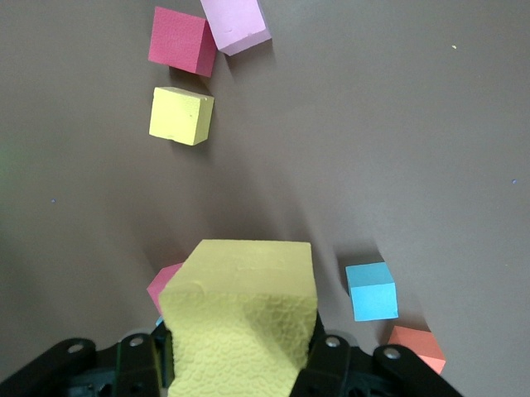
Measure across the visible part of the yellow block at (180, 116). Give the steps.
Physical span ≈ 6.3 cm
Edges: (176, 141), (185, 90)
Span in the image = sqrt((185 - 176)^2 + (141 - 90)^2) = 52 px
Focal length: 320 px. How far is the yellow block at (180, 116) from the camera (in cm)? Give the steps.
Distance from the camera = focal length * physical span / span in the image = 320 * 6.3 / 52 = 38.8 cm
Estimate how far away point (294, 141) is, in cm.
44.8
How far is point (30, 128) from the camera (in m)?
0.487
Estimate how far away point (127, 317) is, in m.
0.586
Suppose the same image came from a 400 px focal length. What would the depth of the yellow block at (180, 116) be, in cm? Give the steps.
Distance from the camera = focal length * physical span / span in the image = 400 * 6.3 / 52 = 48.5 cm
